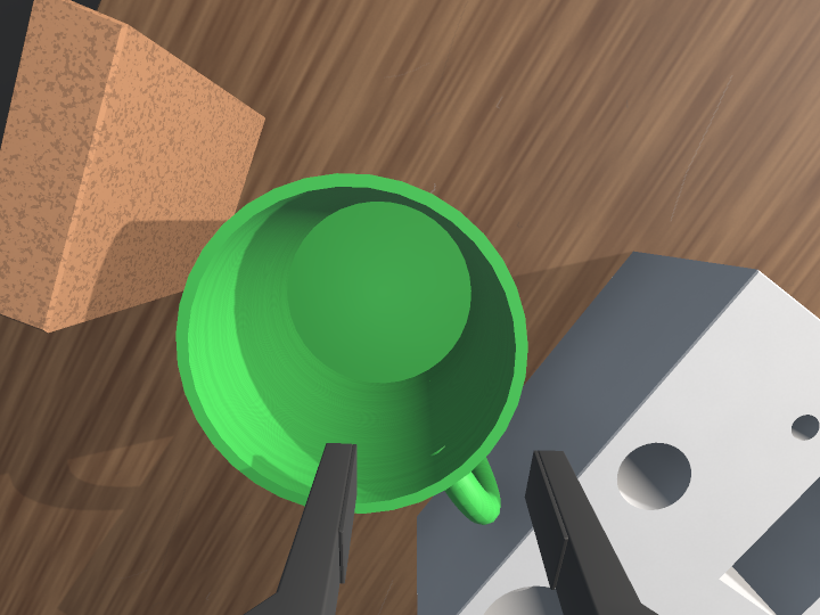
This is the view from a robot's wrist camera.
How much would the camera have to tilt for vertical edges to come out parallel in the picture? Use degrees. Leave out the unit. 79
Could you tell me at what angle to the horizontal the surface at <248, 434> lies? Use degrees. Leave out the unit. 90
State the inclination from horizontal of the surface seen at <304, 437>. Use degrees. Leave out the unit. 90
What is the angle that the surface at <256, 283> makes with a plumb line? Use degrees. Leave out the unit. 0
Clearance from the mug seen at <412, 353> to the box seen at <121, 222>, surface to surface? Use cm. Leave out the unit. 2.8
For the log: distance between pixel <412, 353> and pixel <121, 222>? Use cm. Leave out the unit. 12.5
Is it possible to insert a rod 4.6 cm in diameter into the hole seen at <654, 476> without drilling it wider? no
